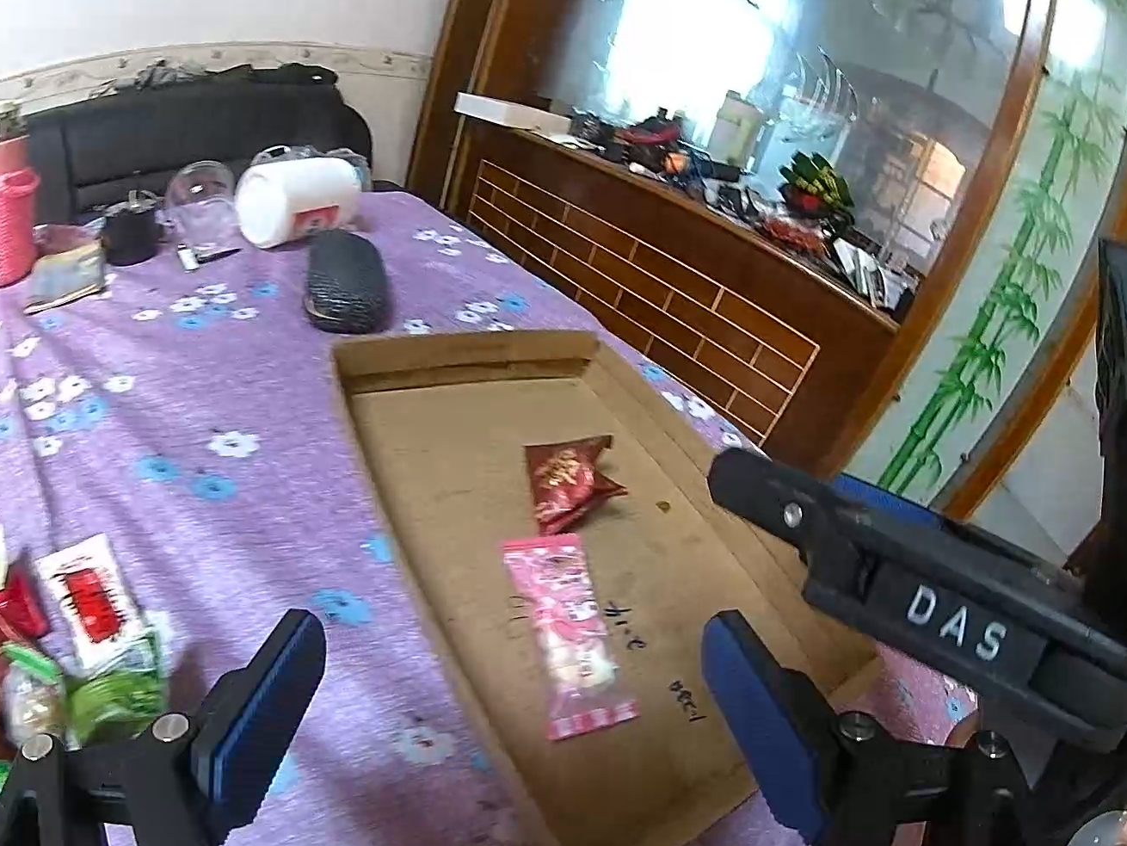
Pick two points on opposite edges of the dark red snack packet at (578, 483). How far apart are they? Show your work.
True size ~ 4.5 cm
Endpoints: (529, 491), (611, 479)
Size in the image = sqrt((611 - 529)**2 + (491 - 479)**2) = 83 px
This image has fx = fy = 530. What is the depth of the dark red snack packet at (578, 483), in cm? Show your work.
Depth = focal length * true size / size in the image = 530 * 4.5 / 83 = 28.7 cm
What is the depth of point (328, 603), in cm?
21.5
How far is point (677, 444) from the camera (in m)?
0.344
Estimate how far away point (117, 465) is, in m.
0.224
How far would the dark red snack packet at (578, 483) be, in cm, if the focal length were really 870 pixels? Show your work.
Depth = focal length * true size / size in the image = 870 * 4.5 / 83 = 47.2 cm
